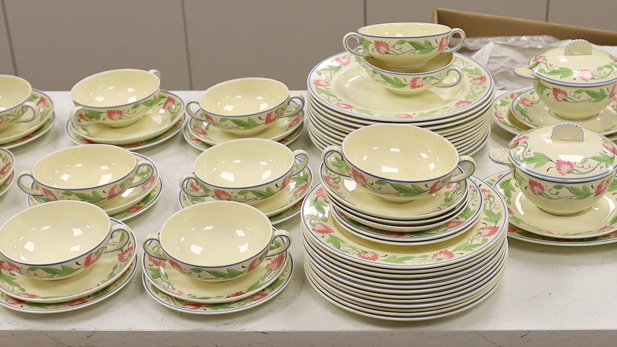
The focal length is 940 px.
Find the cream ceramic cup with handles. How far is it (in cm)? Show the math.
Pixel: (398, 161)
Edges: (324, 154), (474, 167)
Size in pixels = sqrt((474 - 324)^2 + (167 - 154)^2) = 151 px
Physical size: about 18.2 cm
Distance = focal length * physical size / size in pixels = 940 * 18.2 / 151 = 113.3 cm
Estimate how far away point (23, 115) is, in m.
1.434
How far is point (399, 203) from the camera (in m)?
1.069
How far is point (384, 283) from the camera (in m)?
1.023
